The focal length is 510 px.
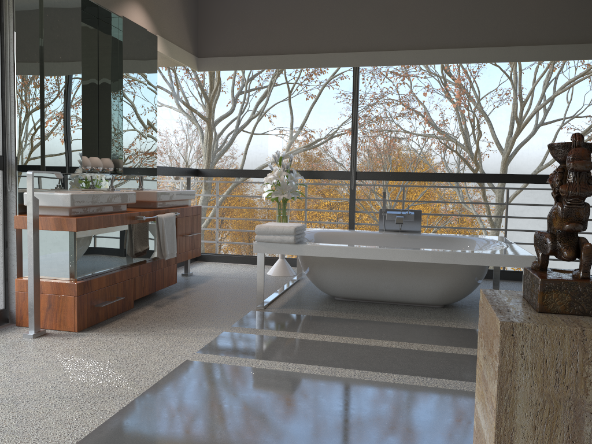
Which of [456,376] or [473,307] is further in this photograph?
[473,307]

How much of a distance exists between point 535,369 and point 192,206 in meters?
4.01

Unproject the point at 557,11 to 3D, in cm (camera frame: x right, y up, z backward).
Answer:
(252, 198, -494)

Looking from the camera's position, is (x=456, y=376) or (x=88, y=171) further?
(x=88, y=171)

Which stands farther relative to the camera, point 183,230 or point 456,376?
point 183,230

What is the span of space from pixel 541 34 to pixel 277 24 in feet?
8.80

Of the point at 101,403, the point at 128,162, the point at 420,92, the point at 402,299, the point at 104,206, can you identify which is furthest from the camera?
the point at 420,92

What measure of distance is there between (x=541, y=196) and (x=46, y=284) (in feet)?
19.7

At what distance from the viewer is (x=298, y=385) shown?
2413mm

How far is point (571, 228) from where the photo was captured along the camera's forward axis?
106 centimetres

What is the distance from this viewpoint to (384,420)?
2.08 metres

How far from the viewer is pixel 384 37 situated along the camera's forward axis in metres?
5.34

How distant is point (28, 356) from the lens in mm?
2720

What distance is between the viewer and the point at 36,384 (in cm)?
237

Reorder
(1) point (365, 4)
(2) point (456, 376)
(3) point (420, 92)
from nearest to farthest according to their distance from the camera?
(2) point (456, 376), (1) point (365, 4), (3) point (420, 92)

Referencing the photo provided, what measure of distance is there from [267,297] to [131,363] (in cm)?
169

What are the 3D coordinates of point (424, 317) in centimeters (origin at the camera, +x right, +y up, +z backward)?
(93, -73, -371)

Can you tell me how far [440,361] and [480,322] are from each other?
5.36 ft

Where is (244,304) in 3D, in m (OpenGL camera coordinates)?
(-0.40, -0.68, -3.98)

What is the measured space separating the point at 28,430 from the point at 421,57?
4712 mm

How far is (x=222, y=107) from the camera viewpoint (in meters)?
8.29

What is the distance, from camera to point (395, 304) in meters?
4.07

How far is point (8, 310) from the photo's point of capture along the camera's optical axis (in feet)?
10.9
